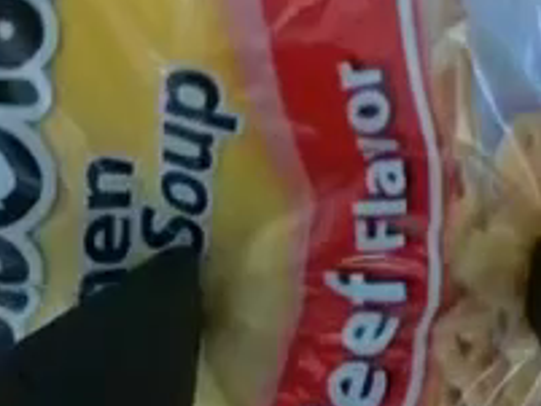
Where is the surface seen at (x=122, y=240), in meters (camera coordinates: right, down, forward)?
(-0.016, 0.004, 0.097)

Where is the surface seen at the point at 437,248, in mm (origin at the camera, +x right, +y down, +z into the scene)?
(19, 5, 98)

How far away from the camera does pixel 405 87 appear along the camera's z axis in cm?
9.1

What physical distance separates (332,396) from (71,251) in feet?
0.111

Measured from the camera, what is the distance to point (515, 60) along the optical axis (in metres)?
0.094

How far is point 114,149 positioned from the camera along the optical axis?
0.306 feet

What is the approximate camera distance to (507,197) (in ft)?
0.321

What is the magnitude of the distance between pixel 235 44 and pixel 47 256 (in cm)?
3.1

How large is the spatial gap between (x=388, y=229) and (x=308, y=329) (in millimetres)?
15

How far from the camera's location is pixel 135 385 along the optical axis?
84mm

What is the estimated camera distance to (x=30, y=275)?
9.7 centimetres

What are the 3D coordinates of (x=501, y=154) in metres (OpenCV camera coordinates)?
(0.026, -0.005, 0.096)

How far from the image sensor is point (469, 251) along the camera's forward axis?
99 mm

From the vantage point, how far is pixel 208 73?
9.0 centimetres

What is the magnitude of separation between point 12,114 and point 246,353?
0.037 metres

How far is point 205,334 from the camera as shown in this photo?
10.2 cm
